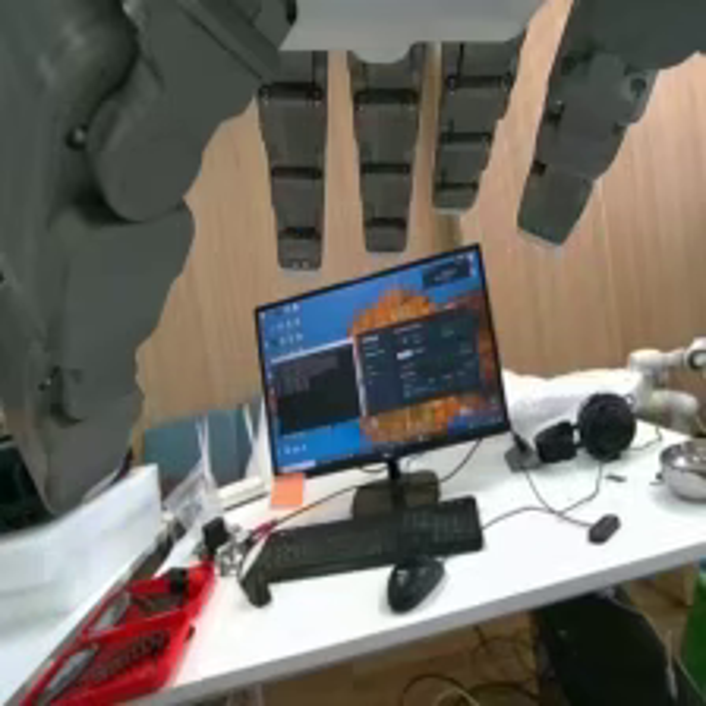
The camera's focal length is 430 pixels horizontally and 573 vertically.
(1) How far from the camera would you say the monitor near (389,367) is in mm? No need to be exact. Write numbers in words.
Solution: Nine hundred ninety-seven millimetres.
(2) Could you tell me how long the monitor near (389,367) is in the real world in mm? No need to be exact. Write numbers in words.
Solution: Five hundred thirty-seven millimetres.
